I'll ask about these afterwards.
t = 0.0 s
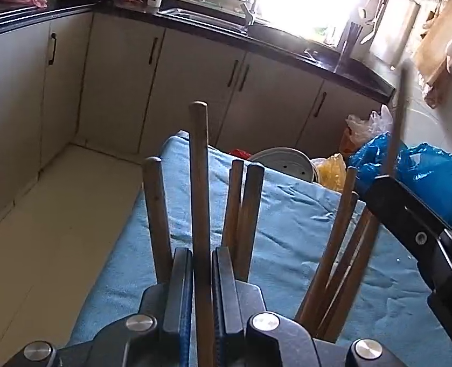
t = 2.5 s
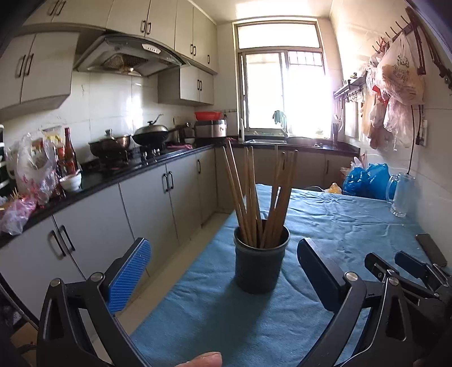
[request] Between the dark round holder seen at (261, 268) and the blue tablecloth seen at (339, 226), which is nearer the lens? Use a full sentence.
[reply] Between the blue tablecloth seen at (339, 226) and the dark round holder seen at (261, 268), the one closer to the camera is the dark round holder.
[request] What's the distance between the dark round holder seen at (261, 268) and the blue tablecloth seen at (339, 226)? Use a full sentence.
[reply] The 3D distance between the dark round holder seen at (261, 268) and the blue tablecloth seen at (339, 226) comes to 32.6 cm.
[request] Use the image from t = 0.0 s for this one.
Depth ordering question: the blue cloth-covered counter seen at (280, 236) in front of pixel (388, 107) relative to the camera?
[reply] Yep.
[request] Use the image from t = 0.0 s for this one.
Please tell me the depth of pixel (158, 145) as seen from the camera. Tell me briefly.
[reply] The image puts pixel (158, 145) at a depth of 163.7 cm.
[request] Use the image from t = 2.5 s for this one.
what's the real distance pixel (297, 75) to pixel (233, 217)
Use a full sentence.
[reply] The segment joining pixel (297, 75) and pixel (233, 217) has a length of 213.5 cm.
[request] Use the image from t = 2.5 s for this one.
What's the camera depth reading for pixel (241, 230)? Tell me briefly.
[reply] The distance between the lens and pixel (241, 230) is 25.5 cm.
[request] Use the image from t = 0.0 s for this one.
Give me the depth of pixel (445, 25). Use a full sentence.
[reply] The estimated depth of pixel (445, 25) from the camera is 90.6 cm.
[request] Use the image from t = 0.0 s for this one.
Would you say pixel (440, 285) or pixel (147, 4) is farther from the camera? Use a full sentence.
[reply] Out of pixel (440, 285) and pixel (147, 4), the one further from the camera is pixel (147, 4).
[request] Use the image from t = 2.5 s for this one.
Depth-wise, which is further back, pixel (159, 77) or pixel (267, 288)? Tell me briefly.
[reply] For pixel (159, 77) versus pixel (267, 288), the deeper object is pixel (159, 77).
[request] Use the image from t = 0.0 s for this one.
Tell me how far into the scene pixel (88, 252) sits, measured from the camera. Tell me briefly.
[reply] Pixel (88, 252) is at a depth of 114.4 cm.
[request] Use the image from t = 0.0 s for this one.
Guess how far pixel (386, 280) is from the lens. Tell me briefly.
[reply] Measured from the camera, pixel (386, 280) is 44.2 cm away.
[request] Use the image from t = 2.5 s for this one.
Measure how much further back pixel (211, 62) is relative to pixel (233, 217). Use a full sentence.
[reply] Pixel (211, 62) is farther from the camera than pixel (233, 217) by 124.6 cm.
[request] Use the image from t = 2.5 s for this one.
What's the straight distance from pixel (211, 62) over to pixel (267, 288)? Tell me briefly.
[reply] distance from pixel (211, 62) to pixel (267, 288) is roughly 228.0 cm
